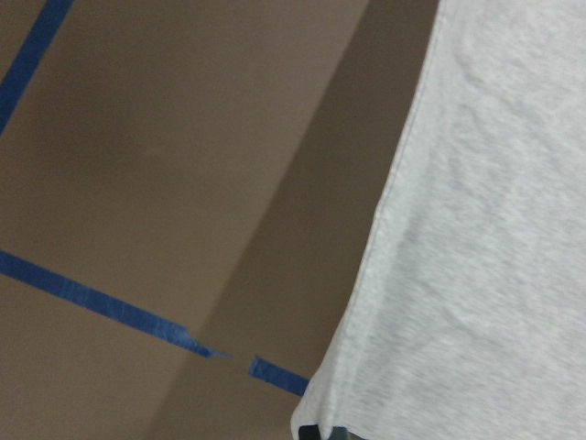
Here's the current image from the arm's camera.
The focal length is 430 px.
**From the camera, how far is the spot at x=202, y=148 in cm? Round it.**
21 centimeters

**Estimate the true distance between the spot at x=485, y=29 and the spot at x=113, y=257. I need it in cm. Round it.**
23 centimeters

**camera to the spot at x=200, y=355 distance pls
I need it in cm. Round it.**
22 centimeters

